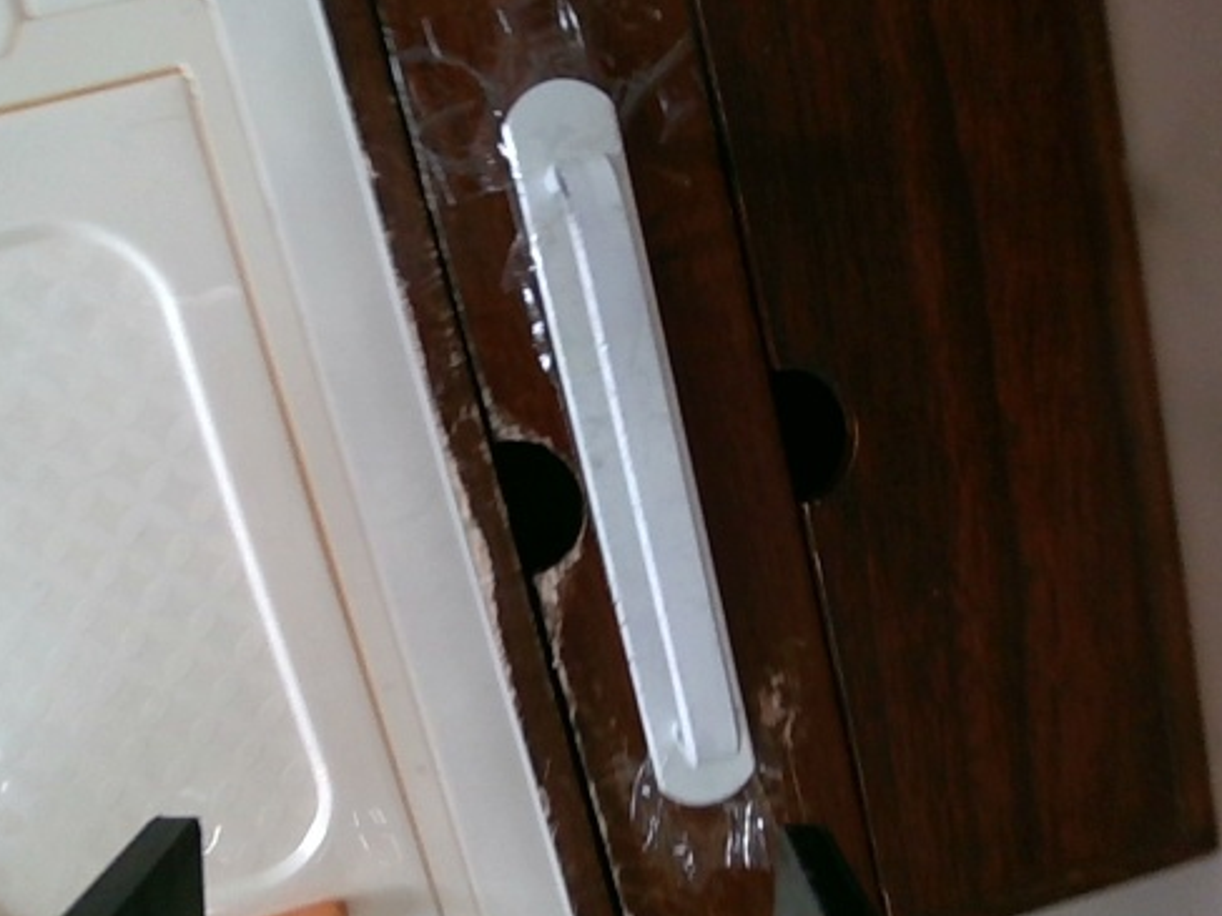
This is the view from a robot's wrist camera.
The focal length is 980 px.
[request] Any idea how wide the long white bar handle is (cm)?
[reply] about 2.8 cm
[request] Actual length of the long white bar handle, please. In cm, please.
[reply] about 21.3 cm
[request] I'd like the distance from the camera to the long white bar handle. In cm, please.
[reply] about 25.2 cm
